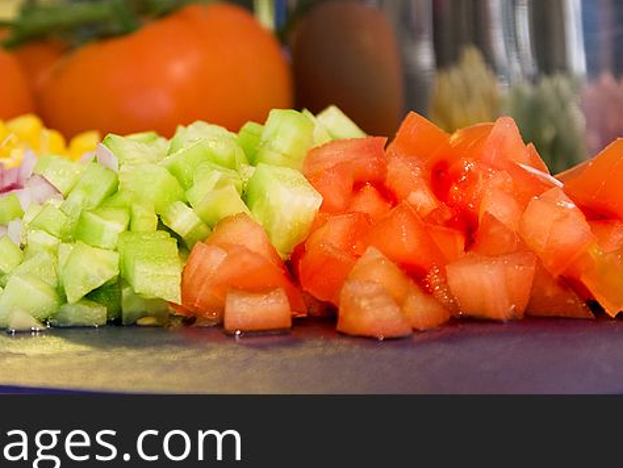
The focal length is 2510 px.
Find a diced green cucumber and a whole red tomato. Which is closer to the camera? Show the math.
Diced green cucumber: at (281, 204), depth ≈ 55.8 cm
Whole red tomato: at (171, 75), depth ≈ 69.2 cm
Comparison: 55.8 < 69.2
Answer: diced green cucumber
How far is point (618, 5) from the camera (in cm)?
65.1
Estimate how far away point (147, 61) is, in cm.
69.4
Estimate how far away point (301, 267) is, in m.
0.554
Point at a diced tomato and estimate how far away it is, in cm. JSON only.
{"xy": [617, 180], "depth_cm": 56.3}
